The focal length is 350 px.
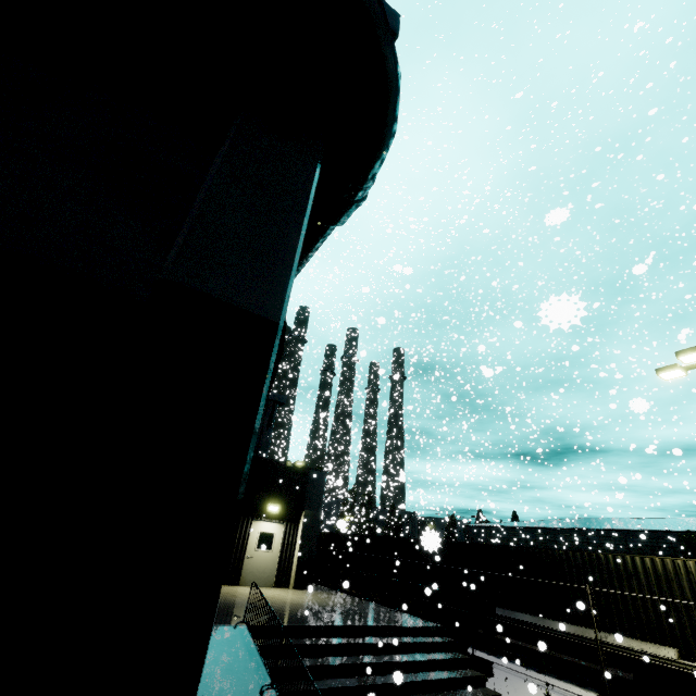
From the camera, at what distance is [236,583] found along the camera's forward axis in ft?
46.3

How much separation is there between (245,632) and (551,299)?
32.6ft

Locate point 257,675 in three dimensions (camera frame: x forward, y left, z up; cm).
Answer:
(663, 173, -625)

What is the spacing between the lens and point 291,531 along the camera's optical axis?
16.0 m

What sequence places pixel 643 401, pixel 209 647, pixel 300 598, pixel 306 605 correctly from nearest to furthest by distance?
pixel 643 401
pixel 209 647
pixel 306 605
pixel 300 598

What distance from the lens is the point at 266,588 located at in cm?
1432

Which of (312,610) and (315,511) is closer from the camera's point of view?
(312,610)

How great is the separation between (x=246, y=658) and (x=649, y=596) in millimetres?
11746

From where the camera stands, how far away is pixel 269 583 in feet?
48.4

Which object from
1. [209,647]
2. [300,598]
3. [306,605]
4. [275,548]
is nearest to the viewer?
[209,647]

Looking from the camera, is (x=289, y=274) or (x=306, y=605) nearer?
(x=289, y=274)

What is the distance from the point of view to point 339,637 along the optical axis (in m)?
9.31

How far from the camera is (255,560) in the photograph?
14.8m

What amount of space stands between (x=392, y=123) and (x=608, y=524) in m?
54.1

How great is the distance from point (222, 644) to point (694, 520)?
5548 cm

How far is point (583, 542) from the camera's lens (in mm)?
40500

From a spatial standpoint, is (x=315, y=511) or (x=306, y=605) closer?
(x=306, y=605)

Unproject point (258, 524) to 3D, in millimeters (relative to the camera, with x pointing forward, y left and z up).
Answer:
(15375, 3964, -7808)

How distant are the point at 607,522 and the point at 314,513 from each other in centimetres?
4629

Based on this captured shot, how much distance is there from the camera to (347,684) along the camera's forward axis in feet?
25.5

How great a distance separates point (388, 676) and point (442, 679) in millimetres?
1480

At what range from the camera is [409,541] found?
68.1ft

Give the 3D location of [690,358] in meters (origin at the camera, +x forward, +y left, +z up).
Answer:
(11.11, -10.92, -0.33)
